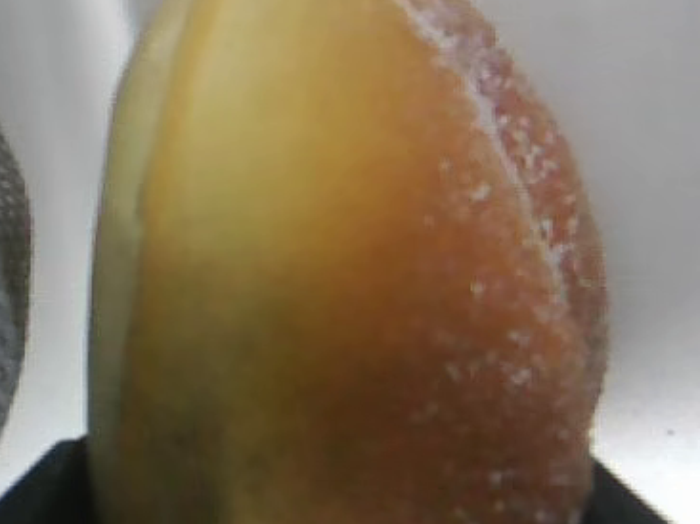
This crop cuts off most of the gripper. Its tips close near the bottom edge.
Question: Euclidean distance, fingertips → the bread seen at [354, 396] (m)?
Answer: 0.040

